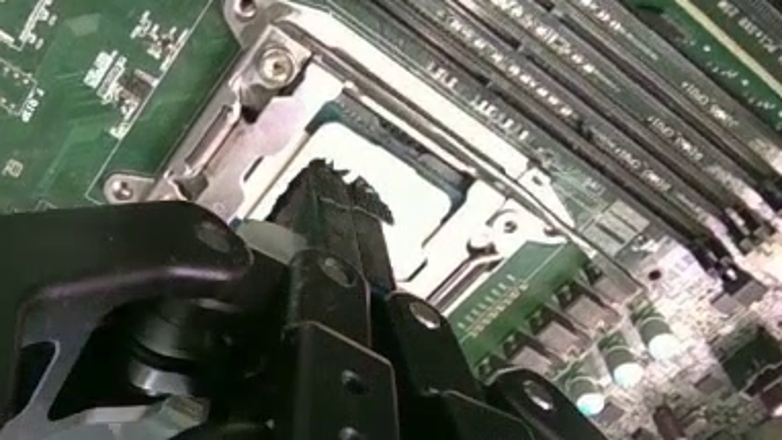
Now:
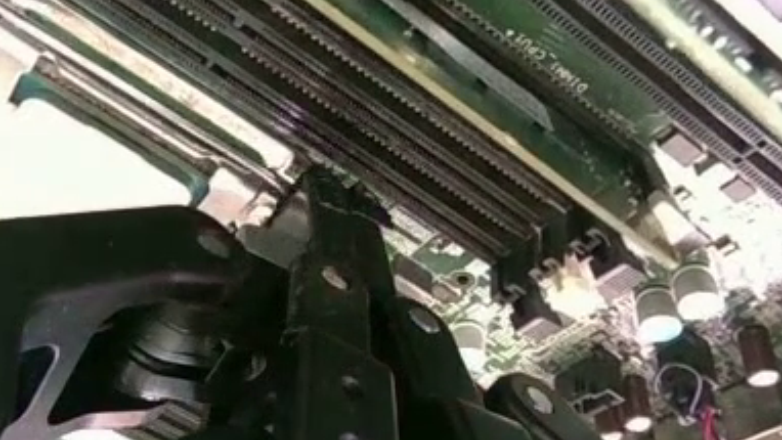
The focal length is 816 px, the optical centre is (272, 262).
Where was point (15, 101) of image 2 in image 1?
[311, 128]
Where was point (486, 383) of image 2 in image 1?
[663, 377]
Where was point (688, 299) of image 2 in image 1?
out of view
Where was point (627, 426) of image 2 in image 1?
out of view
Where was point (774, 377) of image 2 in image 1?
out of view
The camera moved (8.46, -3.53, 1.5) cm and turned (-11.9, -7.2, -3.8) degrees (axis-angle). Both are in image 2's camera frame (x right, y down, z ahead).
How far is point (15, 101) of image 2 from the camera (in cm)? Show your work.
Same point in image 1: (311, 128)
Lens distortion: small
Corrected for the turn = (311, 128) rotated by (11.9, 7.2, 3.8) degrees = (436, -52)
Parallax in x = 436 − 15 = 421 px
Pixels from centre = 436 − 272 = 164 px
Depth = (focal length × move right − pixels from centre × move ahead) ÷ parallax = (816 × 8.46 − 164 × 1.5) ÷ 421 = (6903.36 − 246) ÷ 421 = 6657.36 ÷ 421 = 15.8 cm
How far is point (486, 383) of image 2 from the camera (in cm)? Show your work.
Same point in image 1: (663, 377)
Lens distortion: small
Corrected for the turn = (663, 377) rotated by (11.9, 7.2, 3.8) degrees = (789, 239)
Parallax in x = 789 − 486 = 303 px
Pixels from centre = 789 − 272 = 517 px
Depth = (focal length × move right − pixels from centre × move ahead) ÷ parallax = (816 × 8.46 − 517 × 1.5) ÷ 303 = (6903.36 − 775.5) ÷ 303 = 6127.86 ÷ 303 = 20.2 cm
